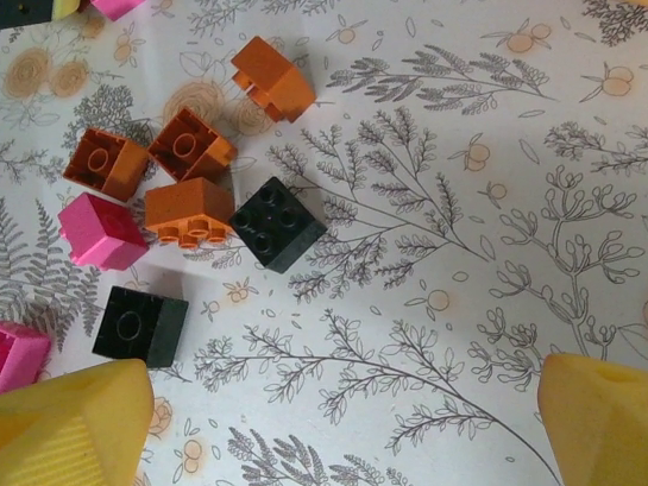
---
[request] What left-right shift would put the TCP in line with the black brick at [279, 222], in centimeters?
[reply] left 2.7
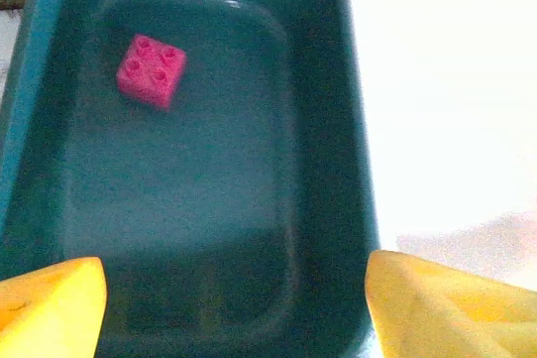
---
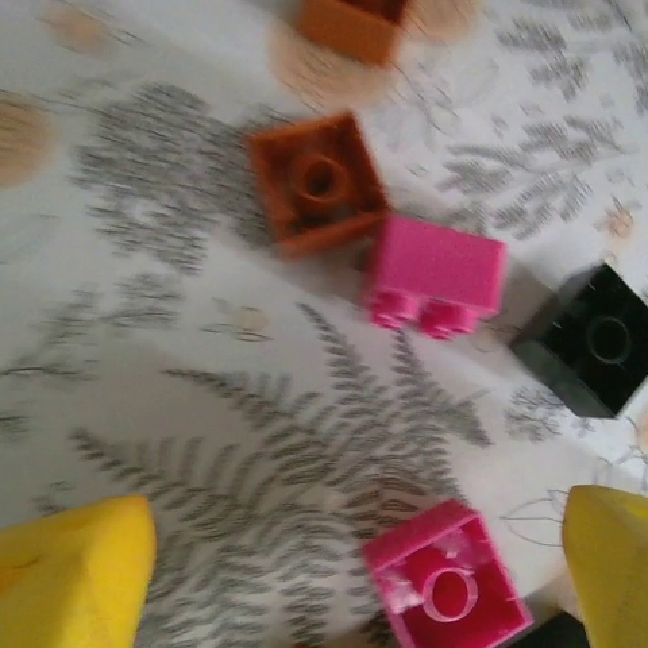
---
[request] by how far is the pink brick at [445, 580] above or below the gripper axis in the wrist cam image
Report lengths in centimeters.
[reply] down 4.5
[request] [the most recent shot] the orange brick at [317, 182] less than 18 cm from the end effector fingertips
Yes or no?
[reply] Yes
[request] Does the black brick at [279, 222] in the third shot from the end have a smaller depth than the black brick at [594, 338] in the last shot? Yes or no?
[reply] No
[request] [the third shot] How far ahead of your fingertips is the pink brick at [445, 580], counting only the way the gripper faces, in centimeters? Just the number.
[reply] 2.2
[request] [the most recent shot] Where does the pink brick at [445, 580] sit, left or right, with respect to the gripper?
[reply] right
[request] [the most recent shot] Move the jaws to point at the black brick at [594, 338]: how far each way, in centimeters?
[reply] right 6.7 / up 0.5
